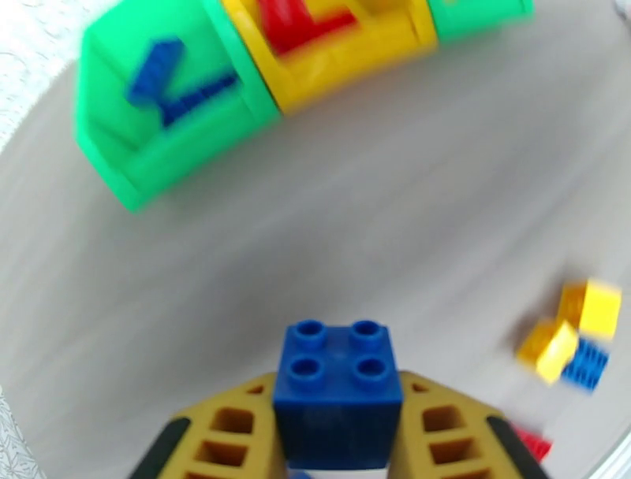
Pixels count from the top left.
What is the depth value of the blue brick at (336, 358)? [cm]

8.1 cm

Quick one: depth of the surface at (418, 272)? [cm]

19.5 cm

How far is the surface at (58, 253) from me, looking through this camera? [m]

0.221 m

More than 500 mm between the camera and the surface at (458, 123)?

No

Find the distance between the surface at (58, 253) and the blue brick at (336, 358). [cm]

29.3 cm

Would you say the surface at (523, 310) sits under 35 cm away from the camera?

Yes

